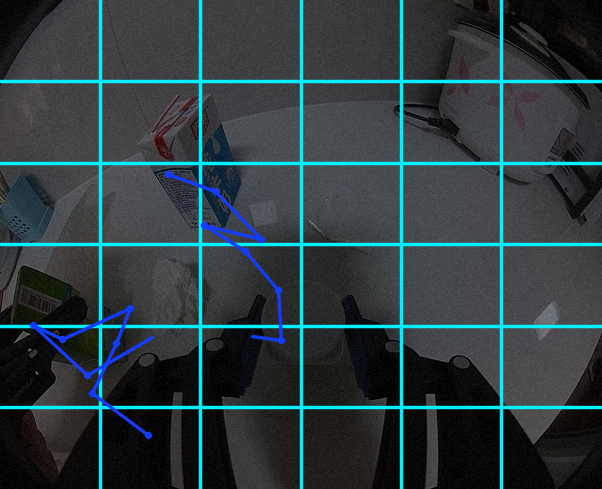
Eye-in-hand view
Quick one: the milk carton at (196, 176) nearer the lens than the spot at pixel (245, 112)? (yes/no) Yes
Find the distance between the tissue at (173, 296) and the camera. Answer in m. 0.147 meters
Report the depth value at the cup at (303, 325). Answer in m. 0.093 meters
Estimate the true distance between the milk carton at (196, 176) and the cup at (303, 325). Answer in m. 0.133 meters
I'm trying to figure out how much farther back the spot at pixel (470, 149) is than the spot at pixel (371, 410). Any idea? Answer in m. 0.130 meters
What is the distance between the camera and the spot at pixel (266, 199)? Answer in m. 0.228 meters
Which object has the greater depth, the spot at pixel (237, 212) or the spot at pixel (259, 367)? The spot at pixel (237, 212)
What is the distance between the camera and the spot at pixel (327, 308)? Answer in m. 0.098 meters
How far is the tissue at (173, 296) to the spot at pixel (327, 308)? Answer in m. 0.118 meters
